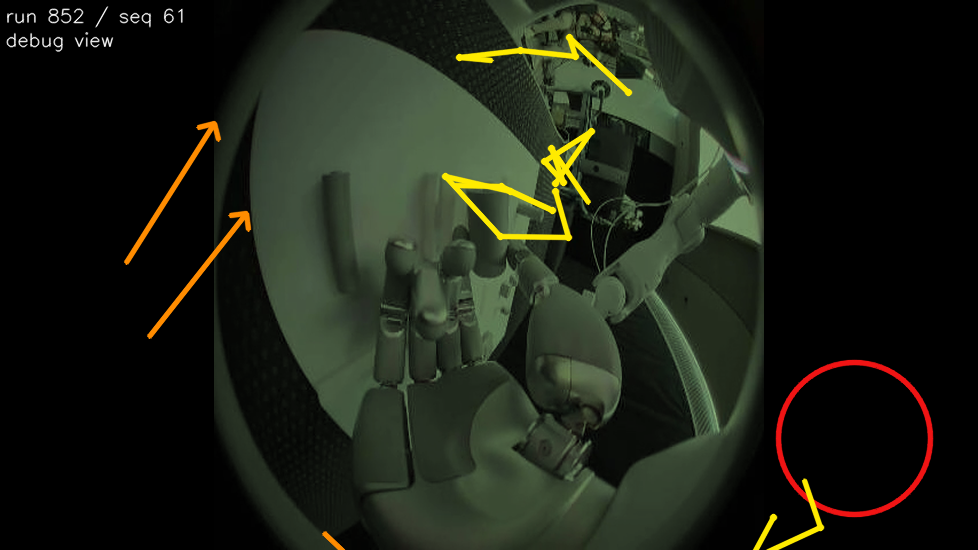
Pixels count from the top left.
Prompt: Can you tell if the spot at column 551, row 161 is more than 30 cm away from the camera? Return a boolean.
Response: True

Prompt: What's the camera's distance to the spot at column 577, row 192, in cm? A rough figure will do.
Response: 82 cm.

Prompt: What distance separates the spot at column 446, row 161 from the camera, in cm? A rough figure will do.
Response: 11 cm.

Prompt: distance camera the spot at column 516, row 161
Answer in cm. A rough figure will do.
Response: 21 cm.

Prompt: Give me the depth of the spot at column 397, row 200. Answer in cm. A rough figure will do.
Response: 9 cm.

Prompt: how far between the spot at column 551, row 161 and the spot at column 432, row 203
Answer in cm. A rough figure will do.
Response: 42 cm.

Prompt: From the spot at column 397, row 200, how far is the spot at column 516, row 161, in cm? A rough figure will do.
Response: 19 cm.

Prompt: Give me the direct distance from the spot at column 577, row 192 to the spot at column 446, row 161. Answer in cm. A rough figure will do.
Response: 101 cm.

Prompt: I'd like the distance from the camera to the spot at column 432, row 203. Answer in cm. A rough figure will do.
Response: 11 cm.

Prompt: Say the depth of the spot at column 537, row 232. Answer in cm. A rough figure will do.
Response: 45 cm.

